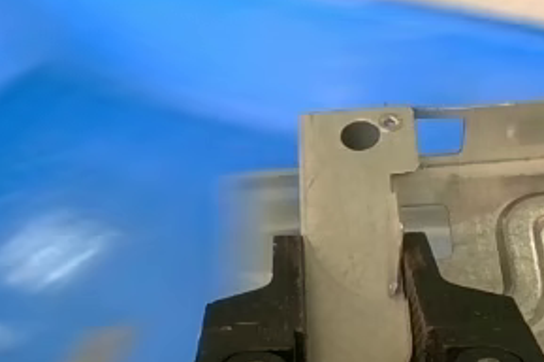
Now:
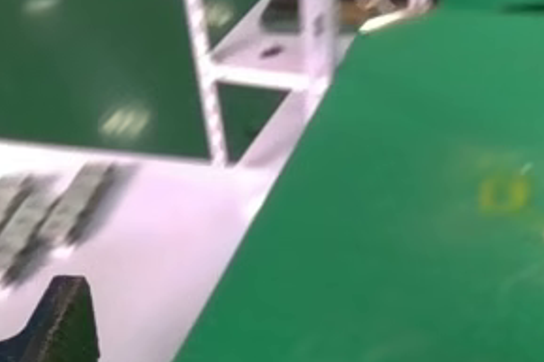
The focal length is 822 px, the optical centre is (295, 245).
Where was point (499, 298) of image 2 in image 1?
out of view
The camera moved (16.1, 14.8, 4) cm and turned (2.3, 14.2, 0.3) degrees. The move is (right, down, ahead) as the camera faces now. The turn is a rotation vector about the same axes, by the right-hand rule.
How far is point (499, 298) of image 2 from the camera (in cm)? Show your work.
In image 1: out of view, so can't triangulate
Depth by eye ≈ 49.3 cm
